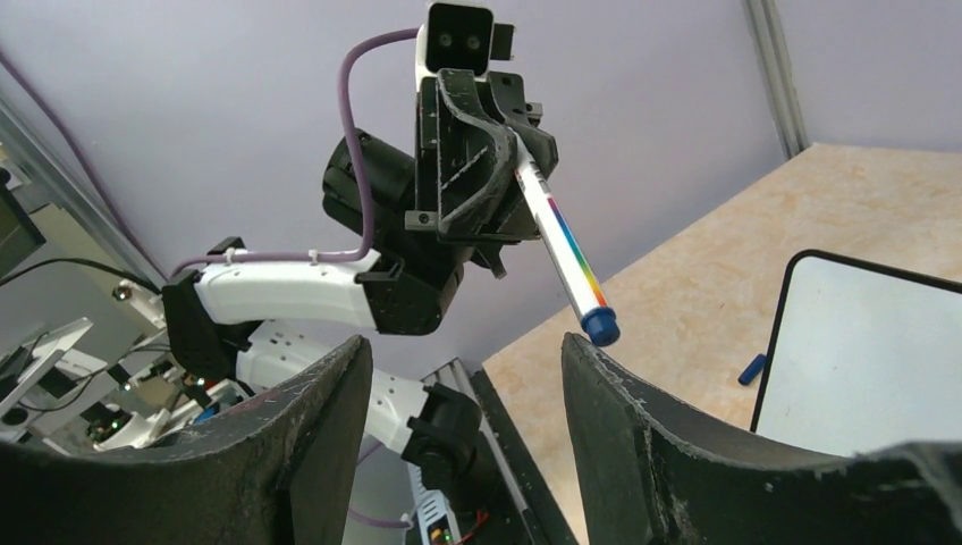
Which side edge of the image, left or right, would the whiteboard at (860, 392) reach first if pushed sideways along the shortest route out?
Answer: right
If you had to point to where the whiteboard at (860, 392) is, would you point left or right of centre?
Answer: right
